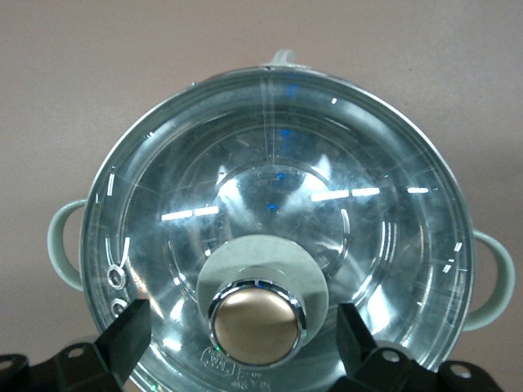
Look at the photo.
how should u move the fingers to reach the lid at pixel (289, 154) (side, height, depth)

1.0 inches right, 3.4 inches up, 1.6 inches forward

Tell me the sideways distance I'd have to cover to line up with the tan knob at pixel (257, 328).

0.3 inches right

